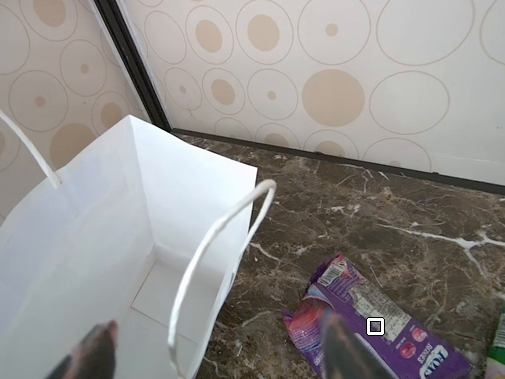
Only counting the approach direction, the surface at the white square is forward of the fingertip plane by 145 mm.
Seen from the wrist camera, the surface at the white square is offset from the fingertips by 170 mm to the right.
